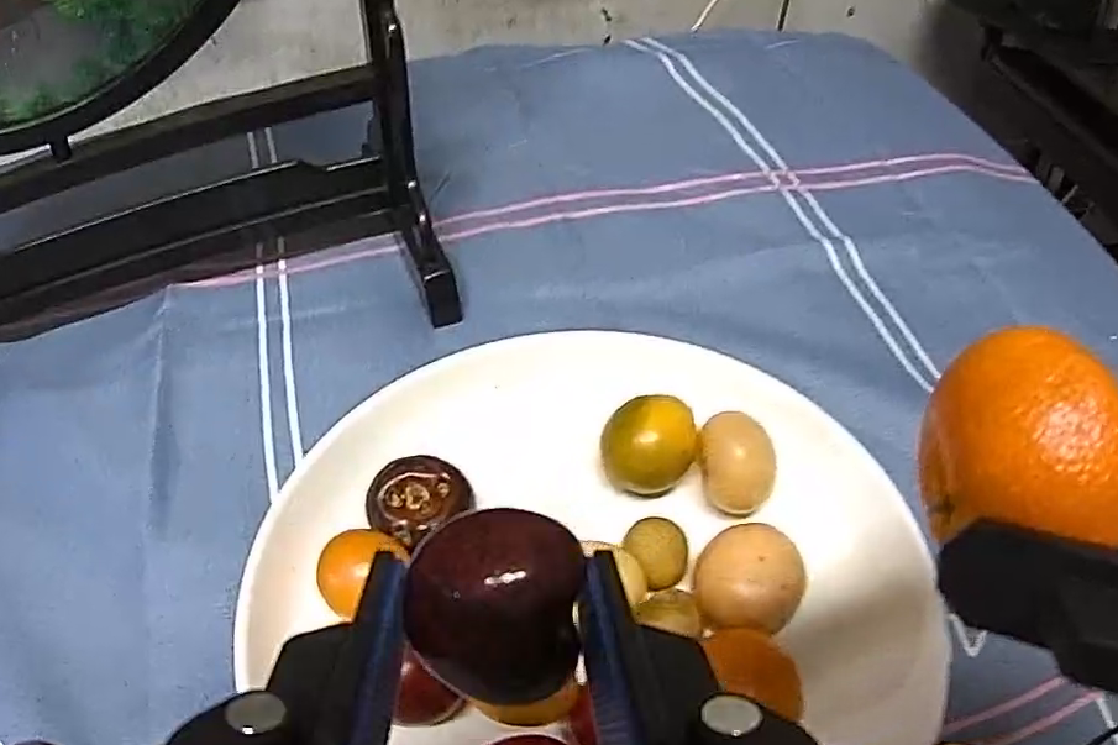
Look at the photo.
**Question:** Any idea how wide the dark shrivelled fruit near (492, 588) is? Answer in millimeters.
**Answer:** Approximately 25 millimeters

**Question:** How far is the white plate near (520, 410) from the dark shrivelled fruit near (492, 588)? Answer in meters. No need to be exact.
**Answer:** Approximately 0.22 meters

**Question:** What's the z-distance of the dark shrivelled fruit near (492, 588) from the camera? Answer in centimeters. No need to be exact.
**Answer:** Approximately 11 centimeters

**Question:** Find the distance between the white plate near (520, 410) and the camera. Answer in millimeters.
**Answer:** Approximately 321 millimeters

